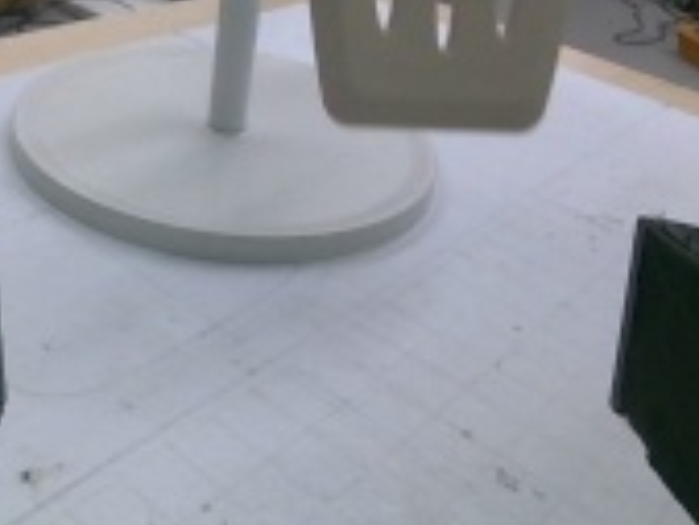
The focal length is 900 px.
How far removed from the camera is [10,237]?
349mm

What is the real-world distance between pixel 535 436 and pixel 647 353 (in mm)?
213

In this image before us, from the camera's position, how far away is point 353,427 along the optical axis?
0.298 m

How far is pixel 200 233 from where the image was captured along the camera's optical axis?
0.358m

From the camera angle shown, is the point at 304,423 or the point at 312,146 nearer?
the point at 304,423

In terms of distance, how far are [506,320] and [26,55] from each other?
0.329 metres

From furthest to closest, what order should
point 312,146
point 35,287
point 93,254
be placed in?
point 312,146
point 93,254
point 35,287

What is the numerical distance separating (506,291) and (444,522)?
5.27 inches

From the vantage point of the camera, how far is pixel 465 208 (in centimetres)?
44.0

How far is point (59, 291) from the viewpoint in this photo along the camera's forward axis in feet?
1.072

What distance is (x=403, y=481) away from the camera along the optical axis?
283 millimetres

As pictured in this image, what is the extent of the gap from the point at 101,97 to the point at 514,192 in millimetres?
215

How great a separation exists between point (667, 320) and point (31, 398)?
0.226 metres

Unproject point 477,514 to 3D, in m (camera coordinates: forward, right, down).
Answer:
(0.278, 0.037, 0.075)

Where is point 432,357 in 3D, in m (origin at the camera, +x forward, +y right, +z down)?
(0.337, 0.029, 0.034)

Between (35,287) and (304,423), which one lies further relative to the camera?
(35,287)

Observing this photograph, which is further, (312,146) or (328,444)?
(312,146)

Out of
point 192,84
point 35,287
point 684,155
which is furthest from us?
point 684,155

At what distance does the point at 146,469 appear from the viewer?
0.265 meters

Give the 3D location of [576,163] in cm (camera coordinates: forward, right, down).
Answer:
(50.5, 12.1, -5.4)

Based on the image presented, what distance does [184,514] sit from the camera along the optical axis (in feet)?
0.834

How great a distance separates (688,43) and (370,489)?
2.914m

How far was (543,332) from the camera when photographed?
0.364 meters
